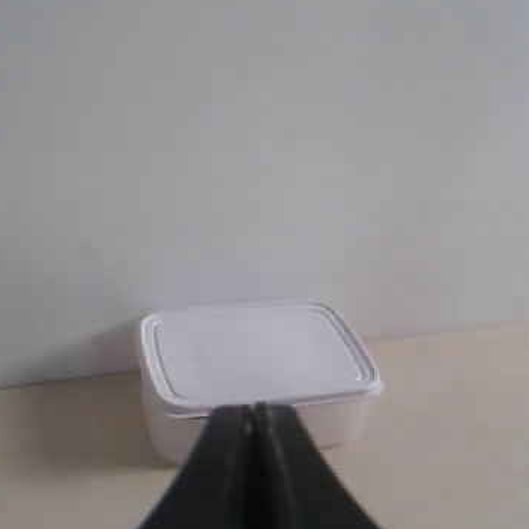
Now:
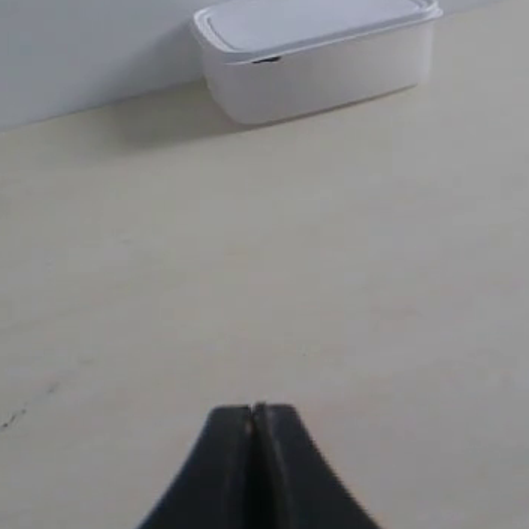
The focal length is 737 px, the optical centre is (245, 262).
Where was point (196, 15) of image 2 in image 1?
[143, 323]
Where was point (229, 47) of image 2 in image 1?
[169, 389]
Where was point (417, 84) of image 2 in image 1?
[346, 442]
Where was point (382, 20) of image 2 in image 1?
[323, 390]
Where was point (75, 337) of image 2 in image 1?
out of view
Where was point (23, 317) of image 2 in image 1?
out of view
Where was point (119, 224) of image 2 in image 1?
out of view
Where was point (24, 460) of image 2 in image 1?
out of view
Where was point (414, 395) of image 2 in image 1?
out of view
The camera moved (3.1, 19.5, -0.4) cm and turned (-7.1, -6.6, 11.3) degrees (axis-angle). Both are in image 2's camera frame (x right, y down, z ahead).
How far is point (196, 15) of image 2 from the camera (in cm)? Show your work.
Match in image 1: (143, 323)
Lens distortion: small
With the camera's turn undone = (143, 323) rotated by (7.1, 6.6, -11.3) degrees = (233, 242)
Disparity in y = 242 - 15 = 227 px
Pixels from centre = 242 - 262 = -20 px
Depth = (focal length × move down - pixels from centre × move ahead) / disparity = (737 × 19.5 - (-20) × (-0.4)) / 227 = (14371.5 - 8) / 227 = 14363.5 / 227 = 63.3 cm
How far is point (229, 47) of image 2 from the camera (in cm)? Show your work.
Match in image 1: (169, 389)
Lens distortion: small
With the camera's turn undone = (169, 389) rotated by (7.1, 6.6, -11.3) degrees = (271, 301)
Disparity in y = 301 - 47 = 254 px
Pixels from centre = 301 - 262 = 39 px
Depth = (focal length × move down - pixels from centre × move ahead) / disparity = (737 × 19.5 - 39 × (-0.4)) / 254 = (14371.5 - (-15.6)) / 254 = 14387.1 / 254 = 56.6 cm
